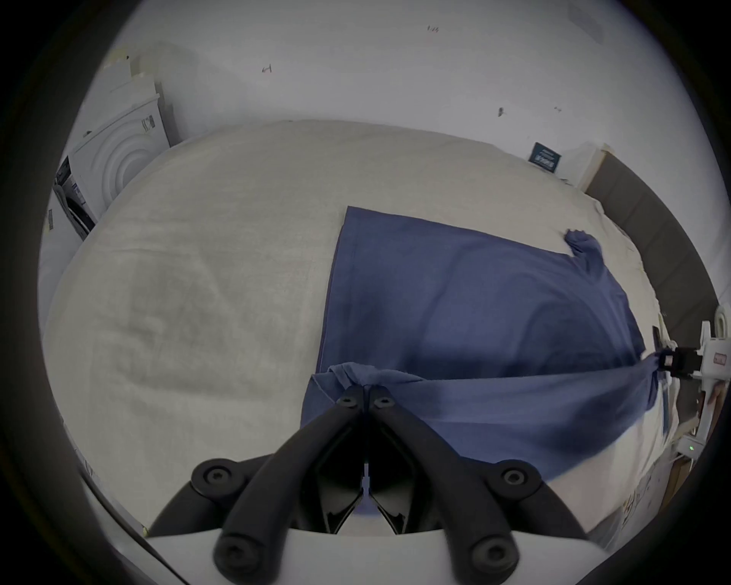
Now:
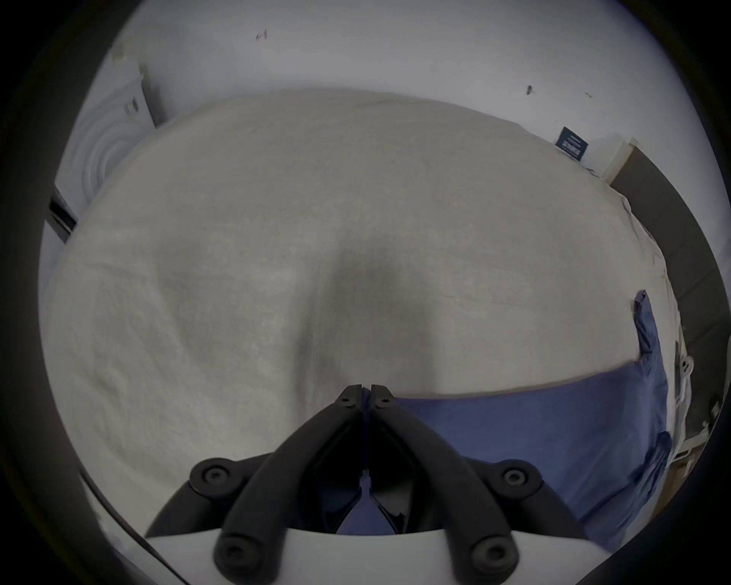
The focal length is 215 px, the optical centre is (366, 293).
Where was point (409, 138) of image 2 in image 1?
[388, 168]
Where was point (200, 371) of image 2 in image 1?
[241, 314]
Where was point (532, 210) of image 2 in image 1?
[484, 215]
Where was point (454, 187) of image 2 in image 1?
[418, 202]
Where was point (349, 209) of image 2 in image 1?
[343, 218]
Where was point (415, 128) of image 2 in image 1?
[395, 158]
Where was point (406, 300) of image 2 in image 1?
[379, 270]
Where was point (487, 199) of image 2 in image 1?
[444, 209]
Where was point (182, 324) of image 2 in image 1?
[228, 287]
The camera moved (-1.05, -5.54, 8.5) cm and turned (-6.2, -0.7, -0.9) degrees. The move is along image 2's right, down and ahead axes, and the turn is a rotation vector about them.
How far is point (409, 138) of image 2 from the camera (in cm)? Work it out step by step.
In image 1: (388, 168)
Lens distortion: too large to triangulate
Estimated depth ≈ 26.1 cm
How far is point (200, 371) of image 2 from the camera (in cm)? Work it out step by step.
In image 1: (241, 314)
Lens distortion: too large to triangulate
Estimated depth ≈ 11.4 cm
